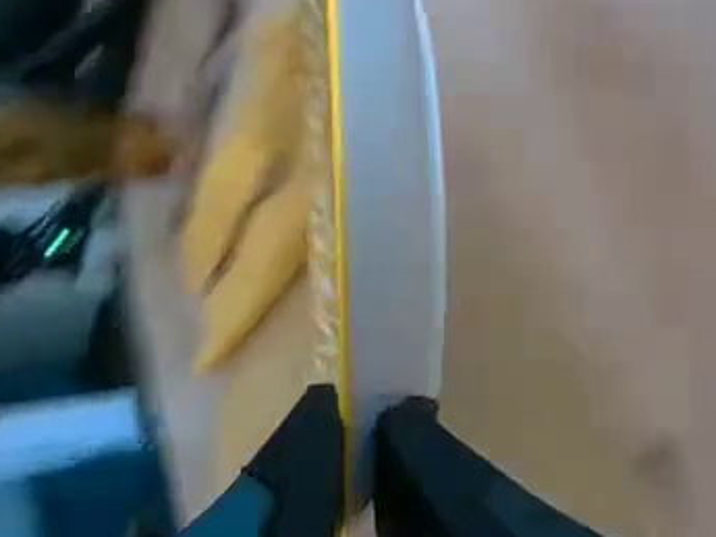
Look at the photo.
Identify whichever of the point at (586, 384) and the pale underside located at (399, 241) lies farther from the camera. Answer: The point at (586, 384)
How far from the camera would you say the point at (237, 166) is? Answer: Approximately 45.3cm
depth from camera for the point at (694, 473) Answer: Approximately 19.8cm
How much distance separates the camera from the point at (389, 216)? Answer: Approximately 9.7cm
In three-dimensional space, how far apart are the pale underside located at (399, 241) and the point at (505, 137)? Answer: Approximately 17.3cm
